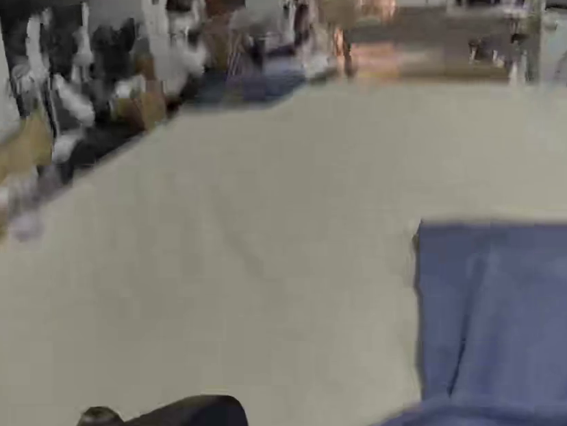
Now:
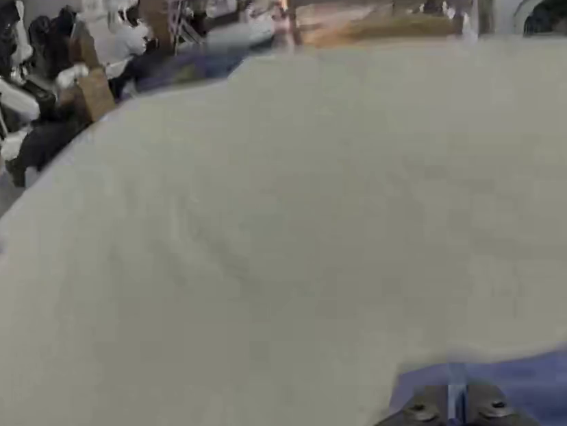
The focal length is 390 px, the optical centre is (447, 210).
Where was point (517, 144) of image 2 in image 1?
[546, 185]
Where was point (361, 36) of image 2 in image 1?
[410, 76]
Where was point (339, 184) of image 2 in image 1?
[368, 209]
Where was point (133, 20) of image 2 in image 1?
[193, 43]
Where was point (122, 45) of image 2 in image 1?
[181, 66]
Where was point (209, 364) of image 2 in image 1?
[214, 358]
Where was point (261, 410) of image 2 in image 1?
[255, 406]
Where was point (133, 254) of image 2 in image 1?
[162, 251]
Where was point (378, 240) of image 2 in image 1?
[396, 263]
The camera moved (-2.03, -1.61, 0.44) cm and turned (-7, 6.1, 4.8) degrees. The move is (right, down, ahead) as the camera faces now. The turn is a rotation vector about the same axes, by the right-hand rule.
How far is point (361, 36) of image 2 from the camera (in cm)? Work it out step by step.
Same point in image 1: (410, 76)
Lens distortion: too large to triangulate
Depth by eye: about 164.5 cm
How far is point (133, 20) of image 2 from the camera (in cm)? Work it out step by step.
Same point in image 1: (193, 43)
Lens distortion: too large to triangulate
Depth by eye: about 243.6 cm
